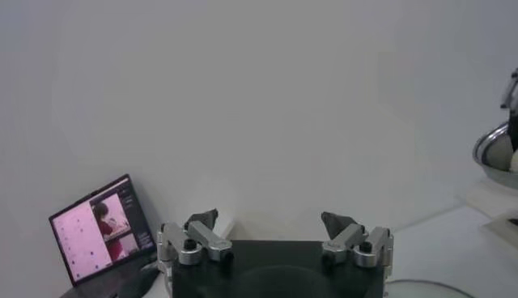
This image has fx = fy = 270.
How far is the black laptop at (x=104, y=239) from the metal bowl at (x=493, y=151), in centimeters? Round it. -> Around 99 centimetres.
